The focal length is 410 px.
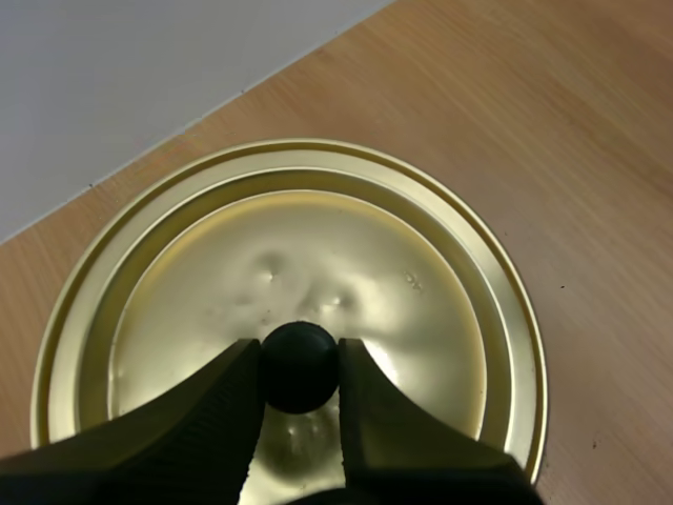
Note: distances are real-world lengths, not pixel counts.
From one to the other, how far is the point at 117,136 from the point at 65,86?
53 millimetres

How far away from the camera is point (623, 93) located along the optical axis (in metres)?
0.316

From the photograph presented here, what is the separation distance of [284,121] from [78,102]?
13.8 cm

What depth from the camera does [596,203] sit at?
0.944 feet

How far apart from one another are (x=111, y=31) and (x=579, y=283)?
32.7 cm

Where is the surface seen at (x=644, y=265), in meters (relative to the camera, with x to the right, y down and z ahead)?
(0.201, 0.009, 0.271)

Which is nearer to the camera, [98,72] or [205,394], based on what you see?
[205,394]

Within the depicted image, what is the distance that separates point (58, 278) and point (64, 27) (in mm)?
165

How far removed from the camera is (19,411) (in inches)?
10.24

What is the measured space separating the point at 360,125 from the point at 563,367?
220 millimetres

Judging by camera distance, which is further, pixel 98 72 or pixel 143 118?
pixel 143 118

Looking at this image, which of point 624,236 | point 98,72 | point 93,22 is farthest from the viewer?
point 624,236

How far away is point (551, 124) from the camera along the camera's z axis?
31.0 centimetres

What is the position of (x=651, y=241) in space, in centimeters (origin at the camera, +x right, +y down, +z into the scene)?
(21.0, -0.7, 27.7)

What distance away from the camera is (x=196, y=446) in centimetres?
7.4

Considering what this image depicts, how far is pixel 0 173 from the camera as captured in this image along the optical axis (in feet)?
0.841

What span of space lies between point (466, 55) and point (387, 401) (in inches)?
13.12

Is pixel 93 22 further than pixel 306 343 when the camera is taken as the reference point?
Yes

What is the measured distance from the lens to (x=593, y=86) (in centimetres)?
31.9

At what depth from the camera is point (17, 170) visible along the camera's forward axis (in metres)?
0.262

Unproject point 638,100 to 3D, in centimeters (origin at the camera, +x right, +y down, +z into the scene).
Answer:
(22.8, -11.7, 31.3)

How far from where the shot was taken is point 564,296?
26.8 cm

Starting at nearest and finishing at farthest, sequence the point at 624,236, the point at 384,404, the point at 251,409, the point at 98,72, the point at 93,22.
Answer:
the point at 384,404 → the point at 251,409 → the point at 93,22 → the point at 98,72 → the point at 624,236
